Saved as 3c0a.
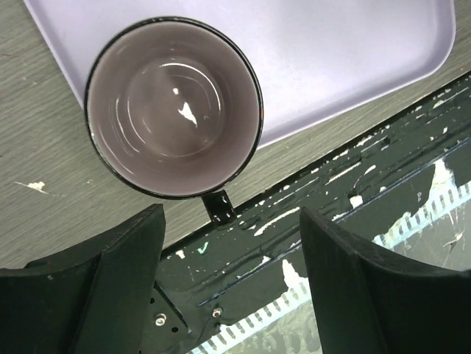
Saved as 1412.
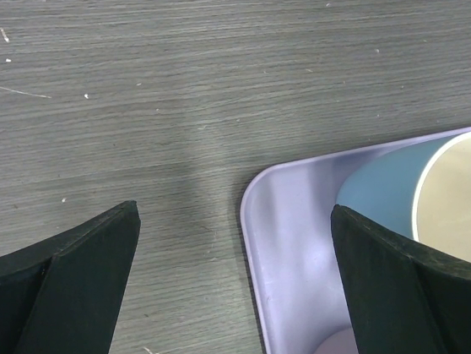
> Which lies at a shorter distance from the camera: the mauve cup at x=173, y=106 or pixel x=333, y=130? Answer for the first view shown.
The mauve cup at x=173, y=106.
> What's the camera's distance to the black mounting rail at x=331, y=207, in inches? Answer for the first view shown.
Around 11.1 inches.
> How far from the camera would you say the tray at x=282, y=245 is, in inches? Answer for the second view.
Around 9.5 inches.
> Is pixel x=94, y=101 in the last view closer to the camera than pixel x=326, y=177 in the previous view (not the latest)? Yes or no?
Yes.
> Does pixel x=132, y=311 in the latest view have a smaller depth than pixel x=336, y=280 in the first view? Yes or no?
No.
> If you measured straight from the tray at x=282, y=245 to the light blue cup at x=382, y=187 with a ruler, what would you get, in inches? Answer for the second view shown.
Around 3.5 inches.
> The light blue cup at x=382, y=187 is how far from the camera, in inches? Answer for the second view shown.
Around 6.9 inches.
